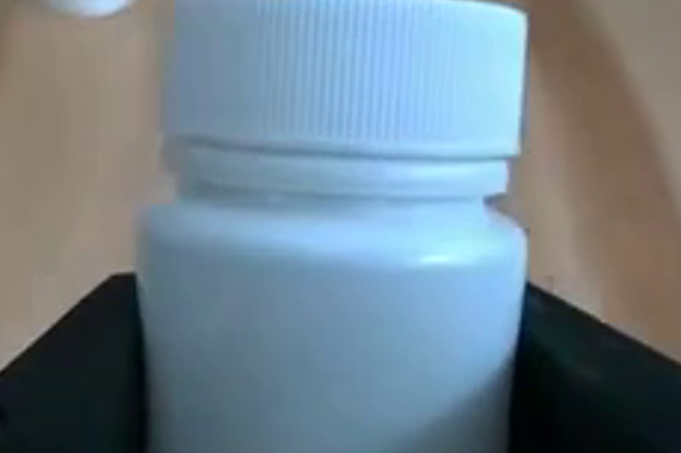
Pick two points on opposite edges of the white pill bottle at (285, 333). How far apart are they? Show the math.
Real span ≈ 3.5 cm
Opposite edges: (146, 333), (519, 333)
Apparent span = 519 - 146 = 373 px
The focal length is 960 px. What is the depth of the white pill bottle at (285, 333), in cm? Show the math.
Depth = focal length * real span / apparent span = 960 * 3.5 / 373 = 9.0 cm
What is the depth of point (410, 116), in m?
0.083
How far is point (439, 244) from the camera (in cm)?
8.4
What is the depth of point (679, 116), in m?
0.390
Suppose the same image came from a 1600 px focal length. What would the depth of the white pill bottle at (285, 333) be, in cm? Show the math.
Depth = focal length * real span / apparent span = 1600 * 3.5 / 373 = 15.0 cm
